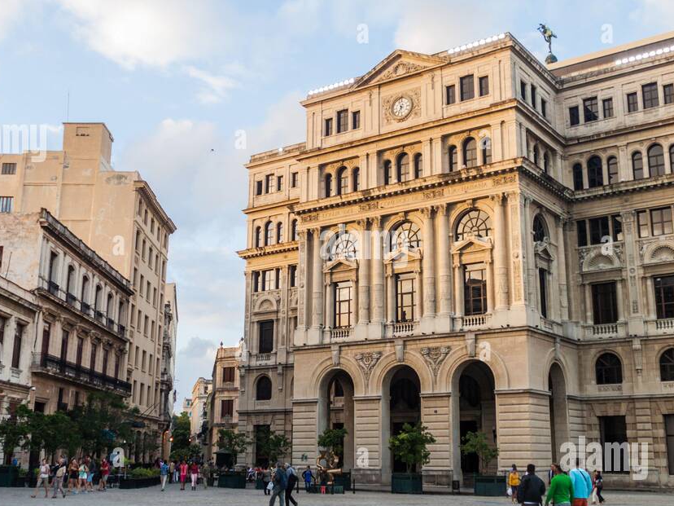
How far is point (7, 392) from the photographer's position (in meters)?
44.5

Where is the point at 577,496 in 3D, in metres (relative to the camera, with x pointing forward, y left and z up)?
(16.45, -5.28, -5.34)

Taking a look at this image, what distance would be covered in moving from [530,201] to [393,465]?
1873cm

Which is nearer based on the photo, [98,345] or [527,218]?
[527,218]

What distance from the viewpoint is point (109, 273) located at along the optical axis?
200ft

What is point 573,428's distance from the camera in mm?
45685

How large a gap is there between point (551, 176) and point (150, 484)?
32177 mm

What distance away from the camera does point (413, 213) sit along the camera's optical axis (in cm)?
4910

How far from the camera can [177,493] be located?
39.6 meters

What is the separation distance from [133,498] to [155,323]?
43.6 m

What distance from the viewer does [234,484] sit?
46.2 metres

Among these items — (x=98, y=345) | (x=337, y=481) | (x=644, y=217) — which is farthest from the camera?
(x=98, y=345)

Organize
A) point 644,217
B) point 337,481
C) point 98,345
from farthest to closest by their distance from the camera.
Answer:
point 98,345, point 644,217, point 337,481

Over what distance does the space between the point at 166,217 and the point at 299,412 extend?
3427cm

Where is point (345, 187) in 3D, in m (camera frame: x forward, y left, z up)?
(53.24, -0.61, 4.54)

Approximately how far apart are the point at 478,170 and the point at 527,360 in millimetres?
11837

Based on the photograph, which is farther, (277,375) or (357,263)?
(277,375)

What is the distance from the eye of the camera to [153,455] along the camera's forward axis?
74.5 metres

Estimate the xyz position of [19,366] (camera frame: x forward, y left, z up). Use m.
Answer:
(46.27, 18.99, -6.79)

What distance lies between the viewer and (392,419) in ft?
170

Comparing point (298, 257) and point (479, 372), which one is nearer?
point (479, 372)

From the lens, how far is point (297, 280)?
190 feet

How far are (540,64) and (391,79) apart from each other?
32.7 ft
